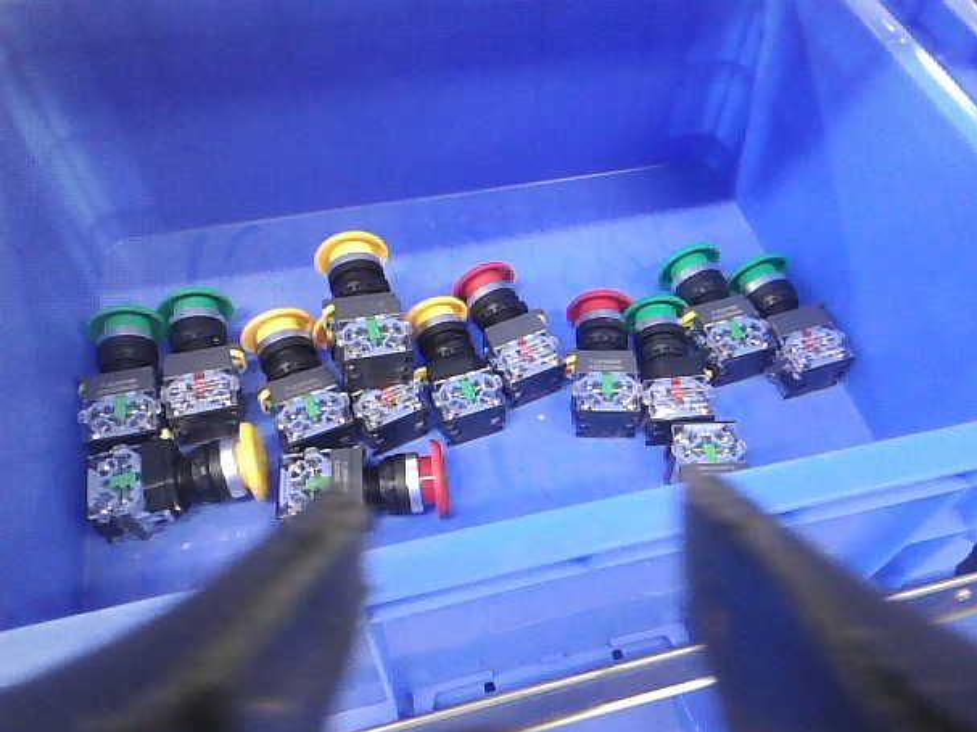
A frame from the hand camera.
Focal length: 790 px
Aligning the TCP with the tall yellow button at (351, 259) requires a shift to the left.
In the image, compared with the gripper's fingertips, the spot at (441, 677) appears lower.
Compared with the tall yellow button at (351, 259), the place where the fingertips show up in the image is lower.
